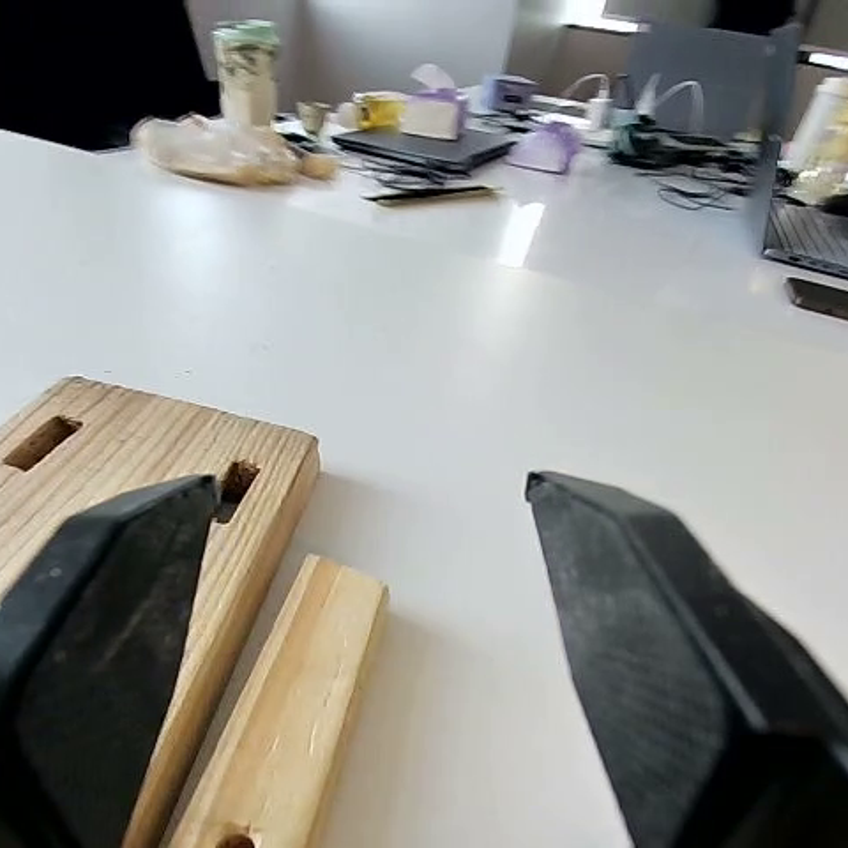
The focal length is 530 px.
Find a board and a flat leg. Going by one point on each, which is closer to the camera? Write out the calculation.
Board: pixel (50, 504), depth ~ 18.4 cm
Flat leg: pixel (287, 709), depth ~ 14.7 cm
Compare the depths: 14.7 < 18.4
Answer: flat leg
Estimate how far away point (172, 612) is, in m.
0.084
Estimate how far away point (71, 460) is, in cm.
20.1
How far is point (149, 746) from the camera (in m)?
0.076
